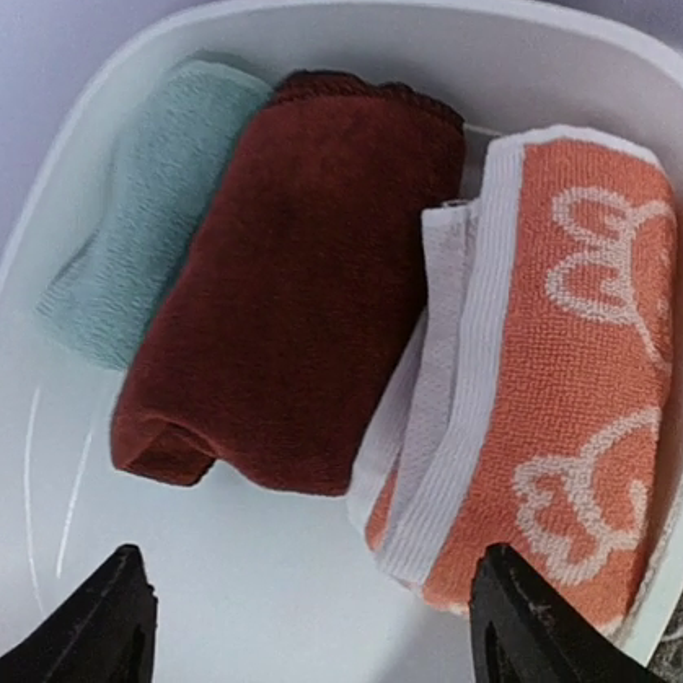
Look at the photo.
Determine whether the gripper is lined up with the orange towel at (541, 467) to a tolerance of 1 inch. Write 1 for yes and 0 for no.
0
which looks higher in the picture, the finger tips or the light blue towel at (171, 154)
the light blue towel at (171, 154)
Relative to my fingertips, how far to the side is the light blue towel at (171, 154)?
5.9 centimetres to the left
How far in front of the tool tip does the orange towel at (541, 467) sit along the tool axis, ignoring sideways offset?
2.8 centimetres
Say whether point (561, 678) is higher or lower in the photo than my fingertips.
lower
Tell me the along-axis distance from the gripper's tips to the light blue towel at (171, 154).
16.4 centimetres
